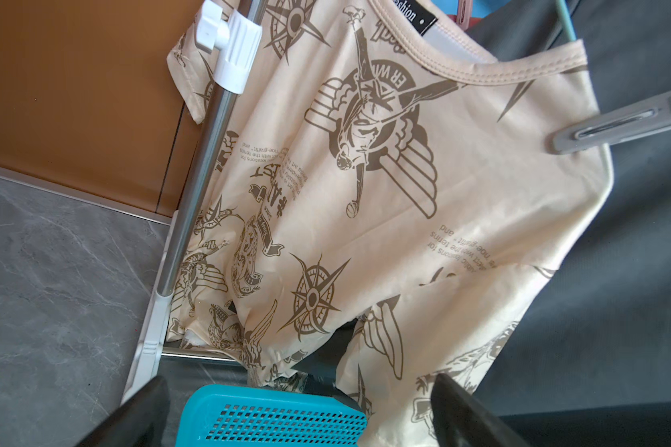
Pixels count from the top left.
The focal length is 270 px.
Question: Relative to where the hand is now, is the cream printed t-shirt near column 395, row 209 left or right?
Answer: Right

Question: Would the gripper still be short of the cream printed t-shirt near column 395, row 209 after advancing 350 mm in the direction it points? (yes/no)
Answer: No

